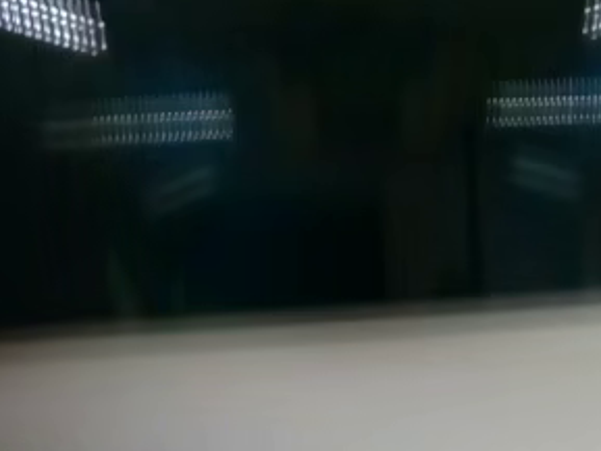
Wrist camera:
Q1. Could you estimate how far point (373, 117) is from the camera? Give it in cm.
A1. The camera is 65.7 cm from point (373, 117).

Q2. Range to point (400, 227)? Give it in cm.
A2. I'd say 64.8 cm.

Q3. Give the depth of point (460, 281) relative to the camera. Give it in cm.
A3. 63.9 cm from the camera.

